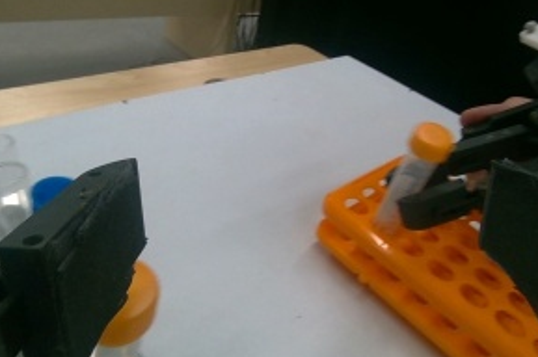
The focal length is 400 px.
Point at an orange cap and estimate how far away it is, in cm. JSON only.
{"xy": [129, 326], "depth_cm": 10.5}
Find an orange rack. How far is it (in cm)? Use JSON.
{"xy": [427, 270], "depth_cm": 24.5}
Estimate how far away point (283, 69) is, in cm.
57.0
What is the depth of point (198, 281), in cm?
26.3
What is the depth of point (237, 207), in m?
0.33
